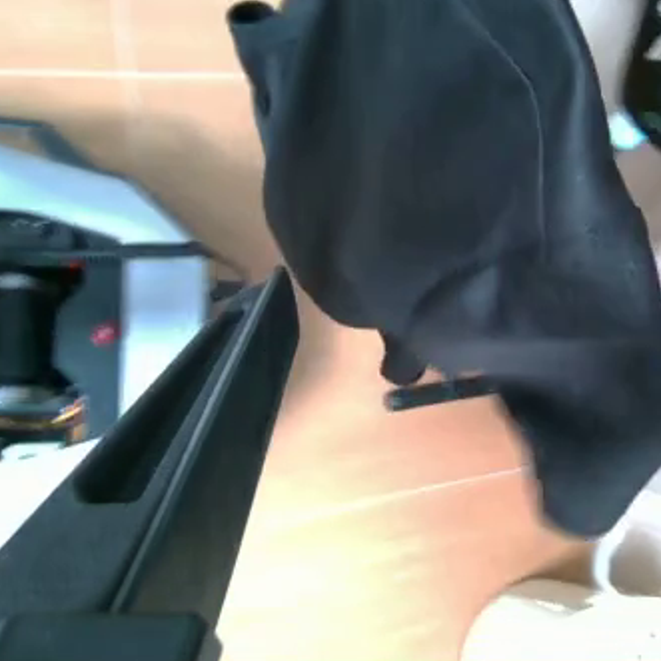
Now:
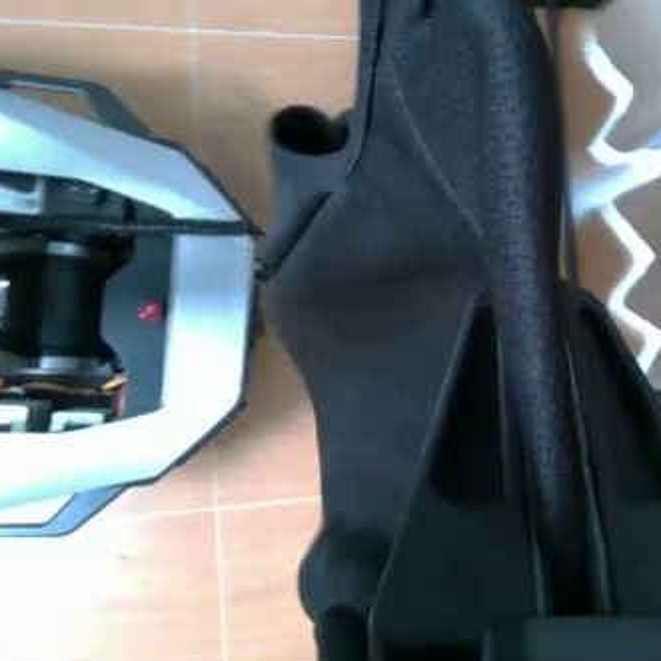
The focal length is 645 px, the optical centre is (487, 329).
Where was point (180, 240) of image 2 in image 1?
[131, 264]
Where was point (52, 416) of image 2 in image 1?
[3, 451]
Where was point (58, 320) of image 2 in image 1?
[9, 351]
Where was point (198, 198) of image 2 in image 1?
[145, 223]
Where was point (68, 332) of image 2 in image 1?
[20, 362]
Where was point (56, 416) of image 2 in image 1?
[7, 450]
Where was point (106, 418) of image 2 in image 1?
[63, 445]
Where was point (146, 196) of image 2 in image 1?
[95, 225]
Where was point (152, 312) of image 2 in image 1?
[106, 336]
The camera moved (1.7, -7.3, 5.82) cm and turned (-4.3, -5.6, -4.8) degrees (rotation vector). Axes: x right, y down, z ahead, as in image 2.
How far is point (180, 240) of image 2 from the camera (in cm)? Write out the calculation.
Same point in image 1: (131, 264)
Lens distortion: small
Corrected for the turn = (131, 264) rotated by (4.3, 5.6, 4.8) degrees = (214, 193)
Shift in y = 193 - 240 = -47 px
Pixels from centre = 193 - 329 = -136 px
Depth = (focal length × move down - pixels from centre × move ahead) / shift = (645 × (-7.3) - (-136) × 5.82) / (-47) = (-4708.5 - (-791.52)) / (-47) = -3916.98 / (-47) = 83.3 cm
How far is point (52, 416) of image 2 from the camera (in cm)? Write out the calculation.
Same point in image 1: (3, 451)
Lens distortion: too large to triangulate
Estimated depth ≈ 84.4 cm
